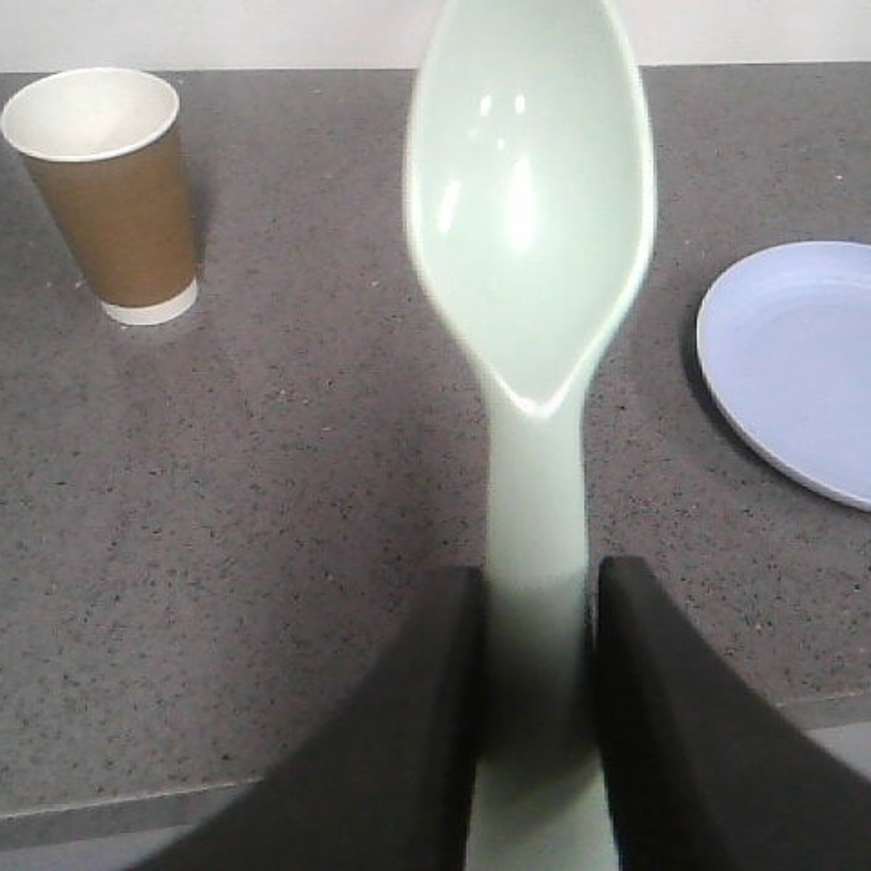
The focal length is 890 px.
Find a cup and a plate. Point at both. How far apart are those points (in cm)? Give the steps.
Cup: at (93, 135), depth ≈ 53.0 cm
Plate: at (868, 371), depth ≈ 58.1 cm
Gap in the image plane ≈ 49.6 cm
Depth gap = 58.1 - 53.0 = 5.1 cm
Total distance = sqrt(gap in the image plane^2 + depth gap^2) = sqrt(49.6^2 + 5.1^2) = 49.9 cm
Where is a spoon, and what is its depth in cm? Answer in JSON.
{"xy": [528, 180], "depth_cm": 12.7}
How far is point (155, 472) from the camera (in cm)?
49.4
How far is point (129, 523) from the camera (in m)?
0.47
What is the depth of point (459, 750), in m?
0.07
